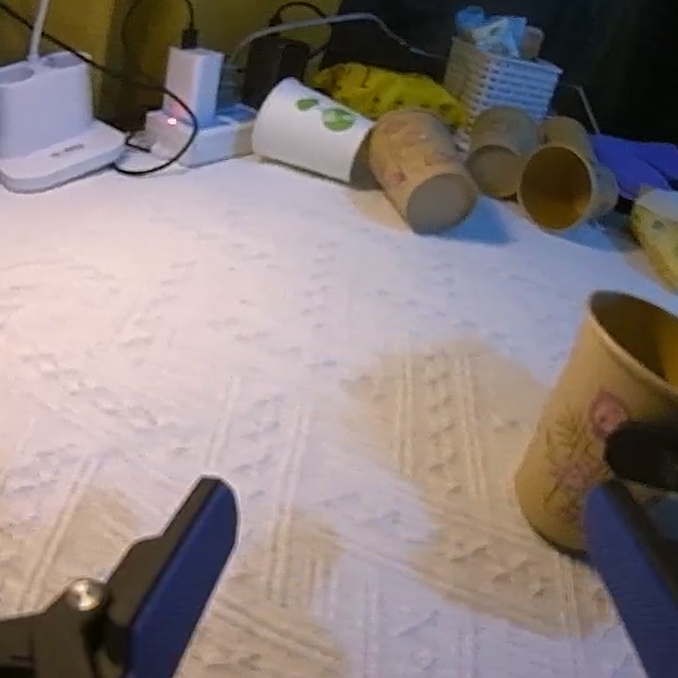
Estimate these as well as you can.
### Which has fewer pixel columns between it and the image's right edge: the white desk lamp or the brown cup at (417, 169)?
the brown cup

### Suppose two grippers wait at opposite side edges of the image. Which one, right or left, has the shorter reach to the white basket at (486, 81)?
right

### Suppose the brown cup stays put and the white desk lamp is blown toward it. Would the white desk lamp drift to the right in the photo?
yes

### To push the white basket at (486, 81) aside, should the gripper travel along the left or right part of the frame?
right

